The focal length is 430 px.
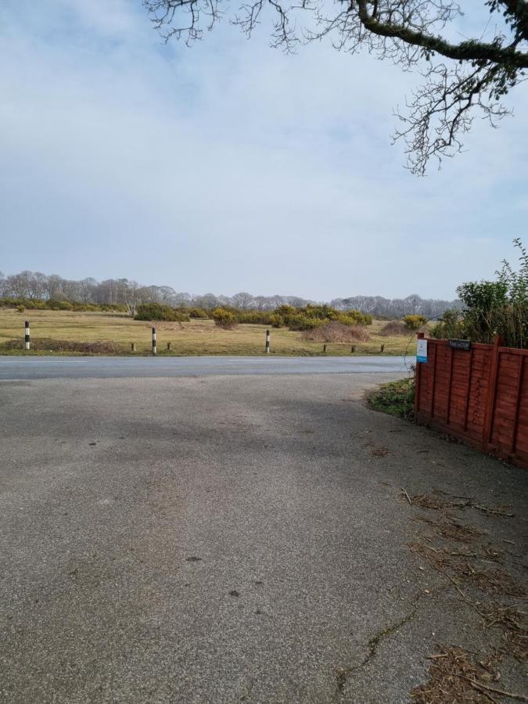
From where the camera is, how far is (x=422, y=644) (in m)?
2.19

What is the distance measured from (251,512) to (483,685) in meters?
2.05

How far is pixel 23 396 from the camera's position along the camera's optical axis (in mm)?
8500

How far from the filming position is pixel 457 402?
617 centimetres

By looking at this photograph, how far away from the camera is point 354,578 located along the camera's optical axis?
9.00 ft

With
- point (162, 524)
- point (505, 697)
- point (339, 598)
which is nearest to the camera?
point (505, 697)

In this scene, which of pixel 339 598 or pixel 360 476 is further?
pixel 360 476

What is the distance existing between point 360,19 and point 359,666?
9309 millimetres

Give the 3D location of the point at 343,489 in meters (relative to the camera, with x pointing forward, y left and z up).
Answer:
(4.24, -0.80, -1.37)

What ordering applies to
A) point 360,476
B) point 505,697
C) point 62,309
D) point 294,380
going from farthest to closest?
point 62,309, point 294,380, point 360,476, point 505,697

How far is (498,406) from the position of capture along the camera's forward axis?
208 inches

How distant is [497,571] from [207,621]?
78.6 inches

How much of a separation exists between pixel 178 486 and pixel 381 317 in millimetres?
70821

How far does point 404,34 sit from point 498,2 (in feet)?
4.83

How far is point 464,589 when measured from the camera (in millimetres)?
2699

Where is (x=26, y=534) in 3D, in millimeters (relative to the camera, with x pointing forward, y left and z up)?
(3195, 1788, -1373)

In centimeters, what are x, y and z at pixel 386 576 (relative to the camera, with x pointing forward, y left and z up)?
(278, -80, -147)

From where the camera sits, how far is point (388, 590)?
264cm

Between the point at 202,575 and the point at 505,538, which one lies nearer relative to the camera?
the point at 202,575

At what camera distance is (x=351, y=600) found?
252cm

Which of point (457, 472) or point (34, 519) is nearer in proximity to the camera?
point (34, 519)

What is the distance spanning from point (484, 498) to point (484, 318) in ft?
10.1

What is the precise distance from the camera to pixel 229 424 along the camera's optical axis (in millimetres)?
6746
